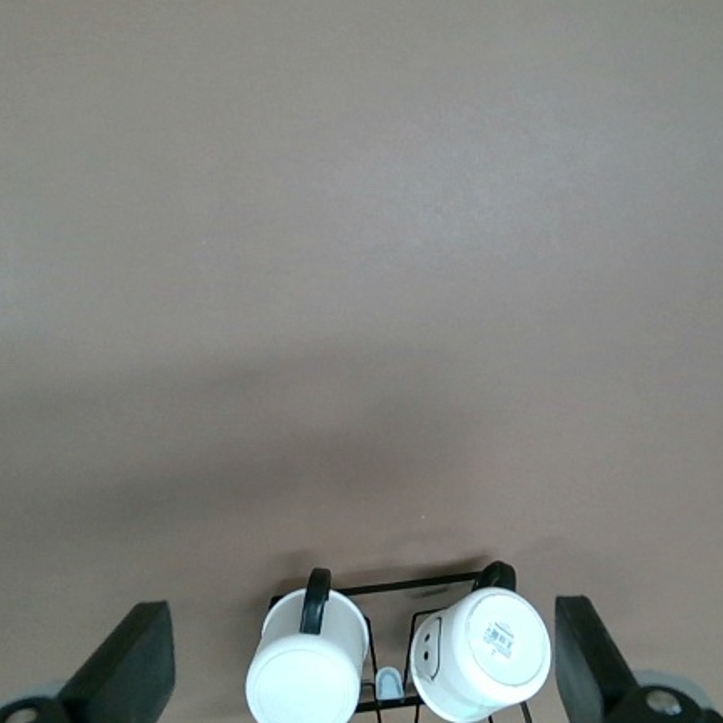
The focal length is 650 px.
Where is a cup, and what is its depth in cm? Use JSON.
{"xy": [306, 671], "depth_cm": 47.9}
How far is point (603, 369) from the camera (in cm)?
60.7
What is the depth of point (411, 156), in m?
0.569
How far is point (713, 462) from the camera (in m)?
0.626
